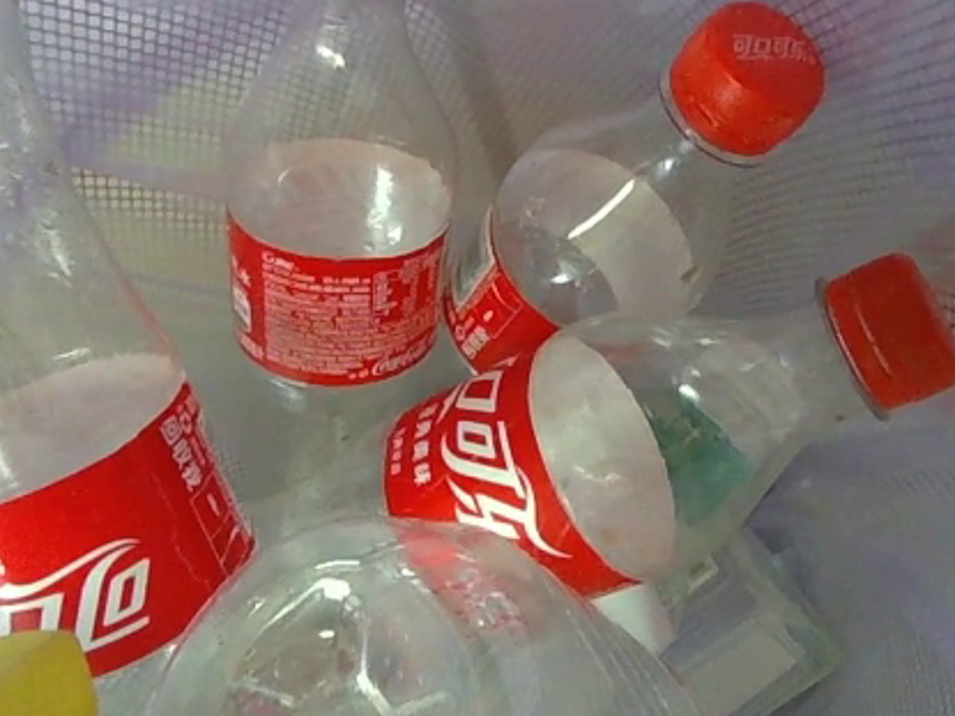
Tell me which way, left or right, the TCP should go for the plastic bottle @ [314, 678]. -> Left
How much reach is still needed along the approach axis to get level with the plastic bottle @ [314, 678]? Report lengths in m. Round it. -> About 0.06 m
